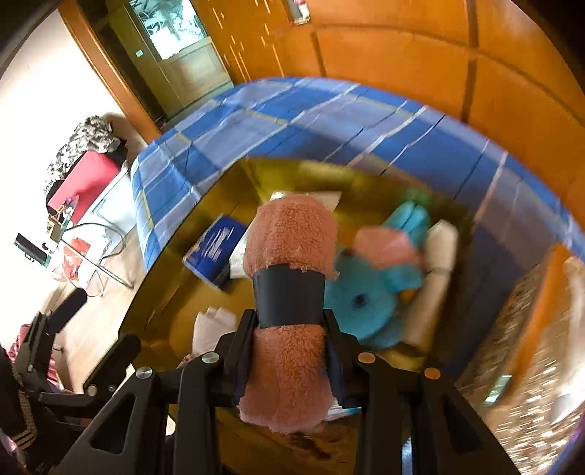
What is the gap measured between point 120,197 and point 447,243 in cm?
151.5

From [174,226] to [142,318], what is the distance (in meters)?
0.149

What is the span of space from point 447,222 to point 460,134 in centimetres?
22.8

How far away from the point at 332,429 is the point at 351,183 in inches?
8.78

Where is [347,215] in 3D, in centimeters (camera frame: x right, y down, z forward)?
(6.6, -4.2, 23.8)

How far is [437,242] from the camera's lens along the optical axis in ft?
0.502

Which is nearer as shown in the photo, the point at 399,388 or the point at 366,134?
the point at 399,388

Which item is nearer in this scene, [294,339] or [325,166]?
[294,339]

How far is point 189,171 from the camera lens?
0.377m

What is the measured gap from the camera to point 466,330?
0.480 feet

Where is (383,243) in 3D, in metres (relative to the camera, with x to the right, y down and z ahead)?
(0.080, -0.009, 0.175)

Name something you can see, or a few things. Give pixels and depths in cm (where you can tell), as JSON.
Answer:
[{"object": "blue plush toy", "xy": [366, 303], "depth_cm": 13.7}, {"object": "patterned box lid", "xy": [530, 329]}, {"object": "rolled pink towel", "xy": [293, 234], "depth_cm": 10.9}]

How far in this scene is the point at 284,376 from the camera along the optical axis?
85 mm

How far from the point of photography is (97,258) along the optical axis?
0.879 metres

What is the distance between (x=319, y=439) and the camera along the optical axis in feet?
0.425

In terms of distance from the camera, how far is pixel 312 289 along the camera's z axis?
103mm

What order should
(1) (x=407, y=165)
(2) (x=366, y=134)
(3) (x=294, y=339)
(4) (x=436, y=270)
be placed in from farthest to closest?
(2) (x=366, y=134), (1) (x=407, y=165), (4) (x=436, y=270), (3) (x=294, y=339)

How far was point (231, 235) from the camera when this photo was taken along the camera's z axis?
22.5 cm
